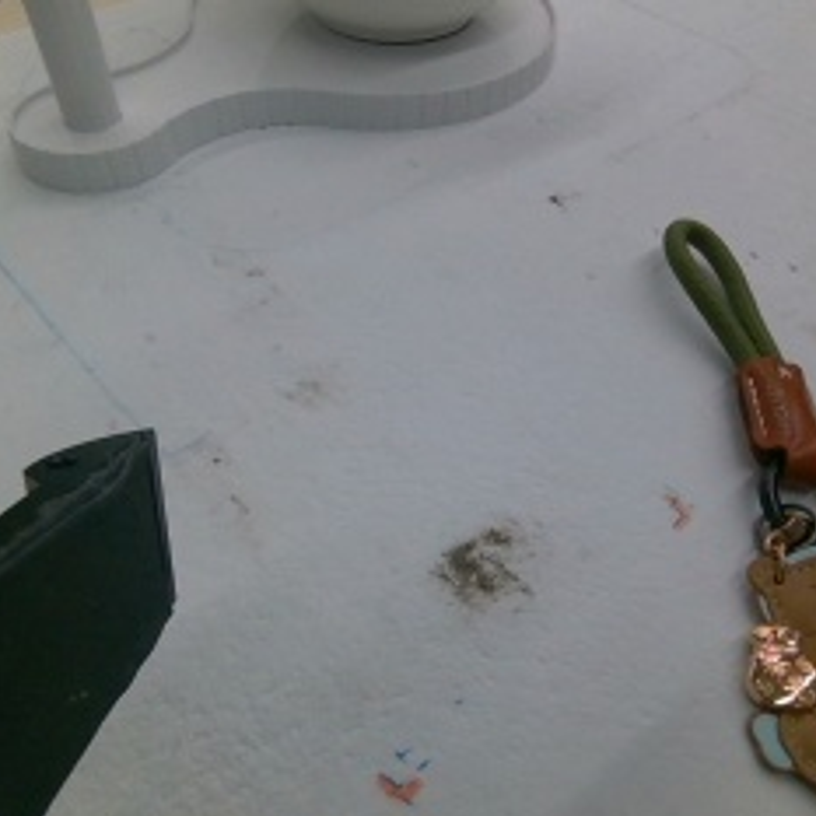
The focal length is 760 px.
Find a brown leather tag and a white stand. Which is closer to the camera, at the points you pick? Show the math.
Brown leather tag: pixel (782, 422), depth ≈ 20.6 cm
White stand: pixel (260, 71), depth ≈ 31.0 cm
Compare the depths: 20.6 < 31.0
Answer: brown leather tag
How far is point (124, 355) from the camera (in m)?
0.227
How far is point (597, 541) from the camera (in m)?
0.196
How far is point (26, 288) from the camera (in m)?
0.242
